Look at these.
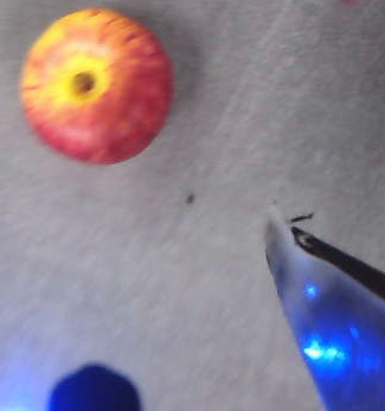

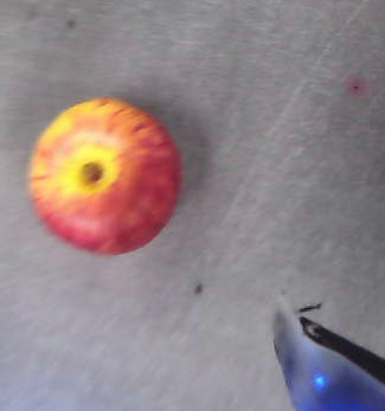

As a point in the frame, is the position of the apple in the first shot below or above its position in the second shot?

above

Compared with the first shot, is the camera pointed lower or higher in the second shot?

higher

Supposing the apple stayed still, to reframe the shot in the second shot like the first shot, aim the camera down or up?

down

